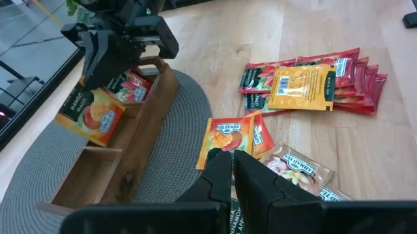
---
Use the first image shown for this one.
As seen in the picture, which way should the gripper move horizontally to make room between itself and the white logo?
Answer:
left
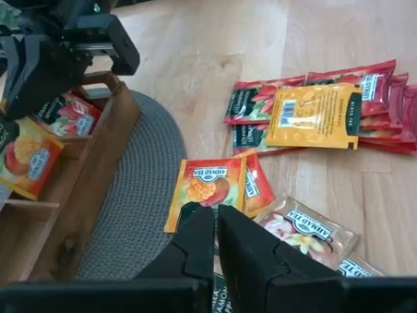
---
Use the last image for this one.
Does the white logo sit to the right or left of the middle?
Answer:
right
